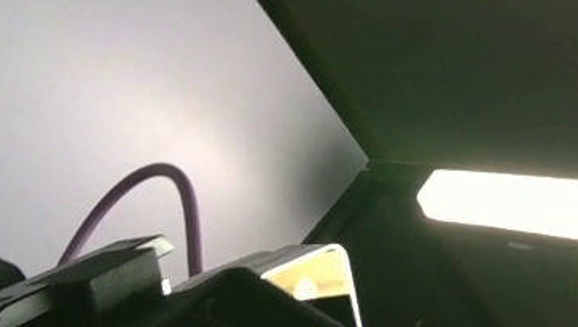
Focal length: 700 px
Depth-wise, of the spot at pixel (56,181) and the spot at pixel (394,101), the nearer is the spot at pixel (56,181).
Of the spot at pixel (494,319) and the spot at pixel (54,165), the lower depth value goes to the spot at pixel (54,165).
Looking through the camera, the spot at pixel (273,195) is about 79.1 centimetres away.
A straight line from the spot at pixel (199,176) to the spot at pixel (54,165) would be 13.8 centimetres long.
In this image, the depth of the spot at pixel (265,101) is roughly 78.6 centimetres.
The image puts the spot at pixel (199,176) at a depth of 73.6 centimetres.
